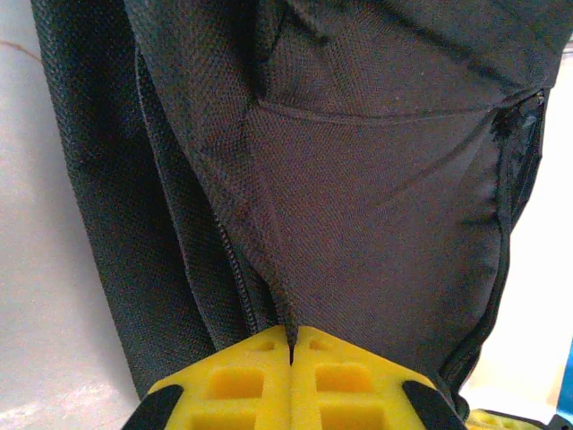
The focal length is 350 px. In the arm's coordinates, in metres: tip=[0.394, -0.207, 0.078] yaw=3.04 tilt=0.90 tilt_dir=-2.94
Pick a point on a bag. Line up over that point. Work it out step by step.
Bag: pixel (293, 163)
Spot straight below the gripper: (258, 329)
Gap right in the picture ≈ 0.038 m
Gap up in the picture ≈ 0.044 m
Picture right, in the arm's axes = (cos(yaw), sin(yaw)) = (cos(3.04), sin(3.04)) = (-0.995, 0.101)
Picture up, in the arm's axes = (-sin(yaw), cos(yaw)) = (-0.101, -0.995)
Move = gap right × picture right + gap up × picture up = 0.038 × (-0.995, 0.101) + 0.044 × (-0.101, -0.995) = (-0.042, -0.040) m
New position = tip + move = (0.394, -0.207) + (-0.042, -0.040) = (0.352, -0.247) m
Distance to move = √((-0.042)² + (-0.040)²) = 0.058 m
Lined up before the move (within 0.02 m)? 0.058 ≥ 0.02, so no
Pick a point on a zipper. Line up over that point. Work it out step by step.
Zipper: pixel (235, 268)
Spot straight below the gripper: (258, 329)
Gap right in the picture ≈ -0.004 m
Gap up in the picture ≈ 0.019 m
Picture right, in the arm's axes = (cos(yaw), sin(yaw)) = (cos(3.04), sin(3.04)) = (-0.995, 0.101)
Picture up, in the arm's axes = (-sin(yaw), cos(yaw)) = (-0.101, -0.995)
Move = gap right × picture right + gap up × picture up = -0.004 × (-0.995, 0.101) + 0.019 × (-0.101, -0.995) = (0.002, -0.019) m
New position = tip + move = (0.394, -0.207) + (0.002, -0.019) = (0.396, -0.226) m
Distance to move = √(0.002² + (-0.019)²) = 0.019 m
Lined up before the move (within 0.02 m)? 0.019 < 0.02, so yes
